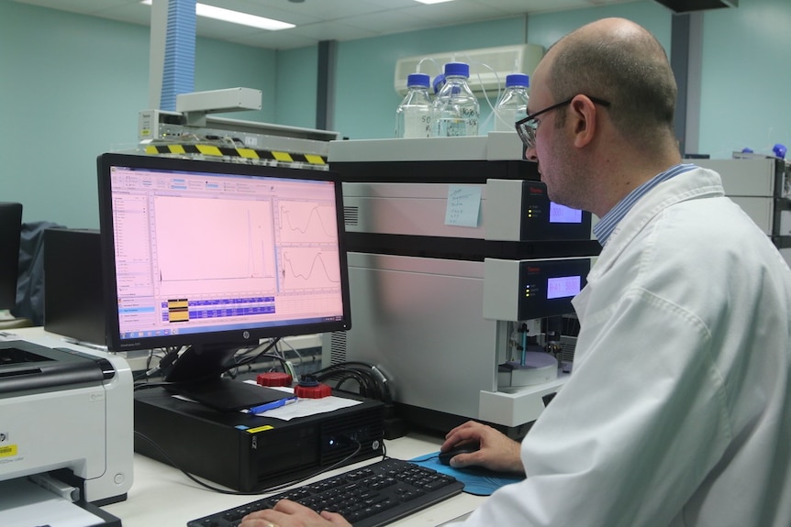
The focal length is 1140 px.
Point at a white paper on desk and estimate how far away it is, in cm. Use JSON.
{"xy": [306, 405], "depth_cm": 188.6}
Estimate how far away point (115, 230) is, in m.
1.695
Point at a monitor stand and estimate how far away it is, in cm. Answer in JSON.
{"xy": [211, 382], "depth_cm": 194.9}
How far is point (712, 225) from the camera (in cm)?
140.2
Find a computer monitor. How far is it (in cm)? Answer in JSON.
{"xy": [218, 261], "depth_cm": 181.5}
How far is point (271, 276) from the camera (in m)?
1.888
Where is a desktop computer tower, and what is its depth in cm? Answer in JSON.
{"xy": [253, 439], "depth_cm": 170.0}
